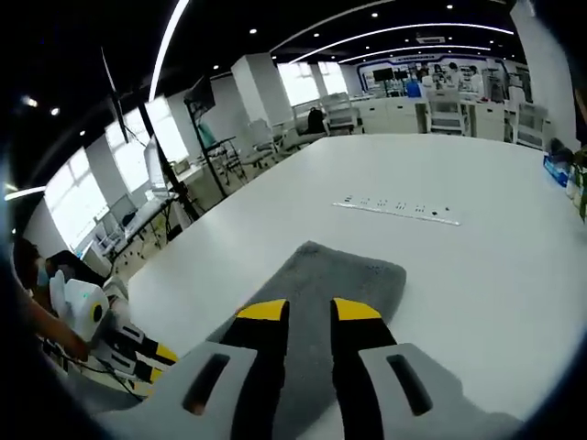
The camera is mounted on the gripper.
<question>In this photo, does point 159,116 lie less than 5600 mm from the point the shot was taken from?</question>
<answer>Yes</answer>
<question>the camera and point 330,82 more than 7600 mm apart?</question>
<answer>No</answer>
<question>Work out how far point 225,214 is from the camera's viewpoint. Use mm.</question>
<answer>602 mm</answer>
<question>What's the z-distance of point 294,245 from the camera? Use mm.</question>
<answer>371 mm</answer>
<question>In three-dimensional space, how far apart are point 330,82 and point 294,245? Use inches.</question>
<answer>275.0 in</answer>
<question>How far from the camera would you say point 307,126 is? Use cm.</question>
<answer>265.3 cm</answer>
